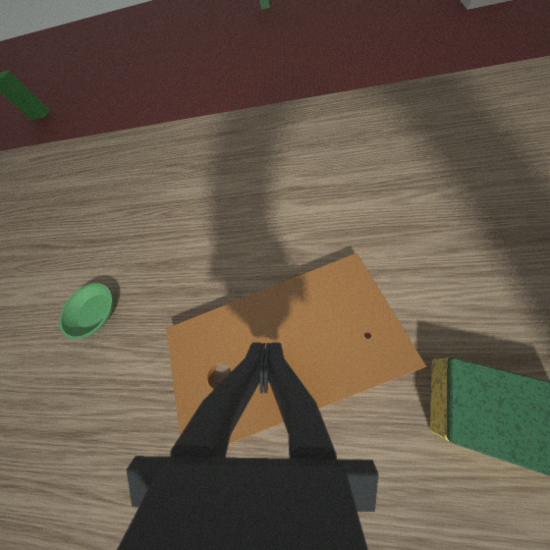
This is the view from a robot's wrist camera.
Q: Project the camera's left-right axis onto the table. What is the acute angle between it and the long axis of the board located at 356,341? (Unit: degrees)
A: 20
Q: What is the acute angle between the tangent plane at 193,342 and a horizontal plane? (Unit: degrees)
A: 0
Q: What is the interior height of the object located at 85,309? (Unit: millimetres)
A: 11
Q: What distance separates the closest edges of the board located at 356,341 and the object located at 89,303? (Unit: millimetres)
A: 76
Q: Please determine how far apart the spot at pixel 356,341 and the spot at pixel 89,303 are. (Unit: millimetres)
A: 308
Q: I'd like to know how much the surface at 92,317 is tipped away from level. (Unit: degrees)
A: 0
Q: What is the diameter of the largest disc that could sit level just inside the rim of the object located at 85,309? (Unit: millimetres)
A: 60
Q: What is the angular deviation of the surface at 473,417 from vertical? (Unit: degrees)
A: 90
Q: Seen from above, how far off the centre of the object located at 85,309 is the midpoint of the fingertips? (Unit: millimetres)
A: 225
